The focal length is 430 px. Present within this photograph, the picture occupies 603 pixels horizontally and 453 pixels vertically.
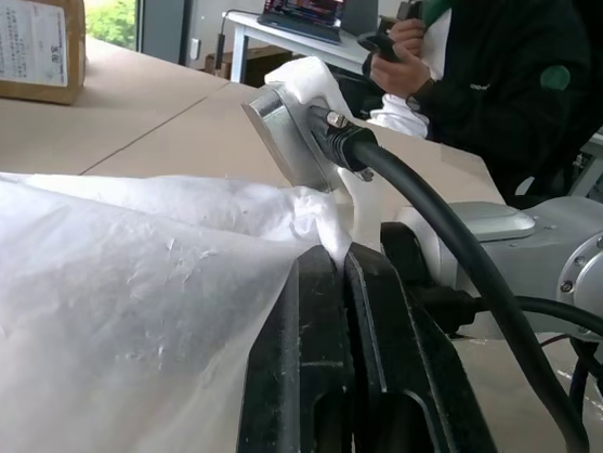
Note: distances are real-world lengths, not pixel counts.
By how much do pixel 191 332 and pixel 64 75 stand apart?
0.421m

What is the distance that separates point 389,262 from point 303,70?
7.0 cm

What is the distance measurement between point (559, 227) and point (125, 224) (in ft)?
0.591

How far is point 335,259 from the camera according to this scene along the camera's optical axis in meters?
0.088

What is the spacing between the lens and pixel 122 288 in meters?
0.087

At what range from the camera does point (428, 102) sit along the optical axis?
89.4cm

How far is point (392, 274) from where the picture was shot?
0.078 metres

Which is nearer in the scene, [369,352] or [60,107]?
[369,352]

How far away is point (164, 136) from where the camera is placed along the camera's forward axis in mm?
431

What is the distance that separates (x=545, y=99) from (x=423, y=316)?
96.8cm

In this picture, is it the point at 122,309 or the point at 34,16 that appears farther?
the point at 34,16

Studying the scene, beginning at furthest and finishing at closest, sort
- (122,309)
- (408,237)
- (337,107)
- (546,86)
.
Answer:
(546,86), (408,237), (337,107), (122,309)

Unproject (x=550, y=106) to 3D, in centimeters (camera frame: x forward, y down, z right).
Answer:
(86.5, -24.2, 50.3)

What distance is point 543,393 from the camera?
0.104 meters

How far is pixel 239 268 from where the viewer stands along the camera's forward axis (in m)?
0.099

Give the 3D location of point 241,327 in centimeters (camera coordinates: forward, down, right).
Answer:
(9.2, 2.2, -1.3)

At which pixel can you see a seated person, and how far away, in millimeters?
(488, 67), 932 millimeters

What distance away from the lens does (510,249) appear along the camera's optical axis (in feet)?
0.586
